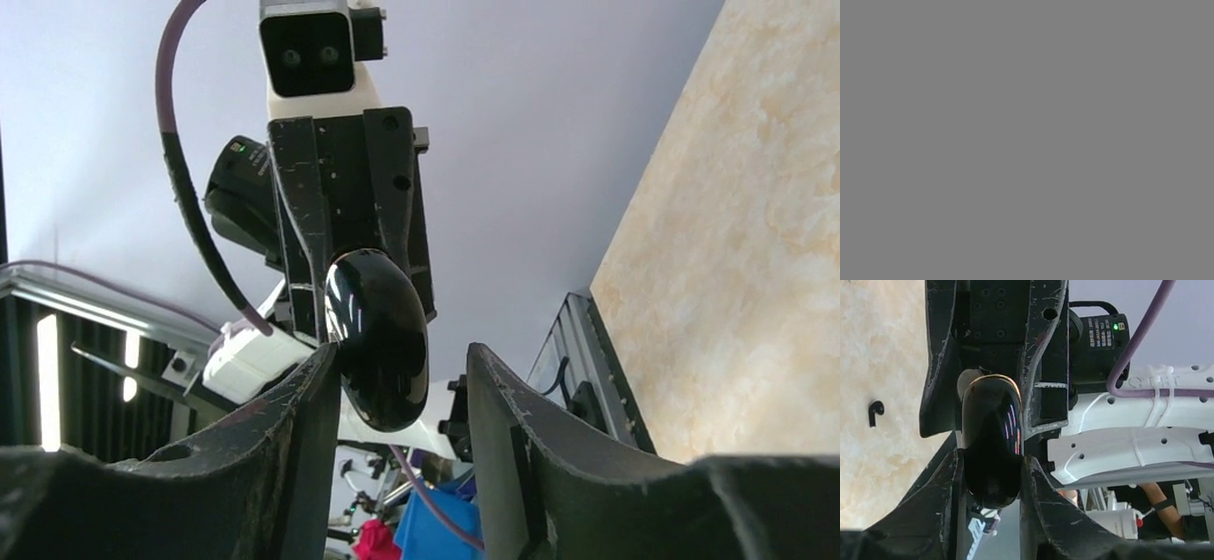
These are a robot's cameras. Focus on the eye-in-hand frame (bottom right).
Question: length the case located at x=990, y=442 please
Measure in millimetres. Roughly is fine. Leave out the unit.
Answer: 49

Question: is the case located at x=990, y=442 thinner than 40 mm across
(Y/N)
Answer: Y

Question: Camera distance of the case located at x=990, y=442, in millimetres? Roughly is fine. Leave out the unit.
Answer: 132

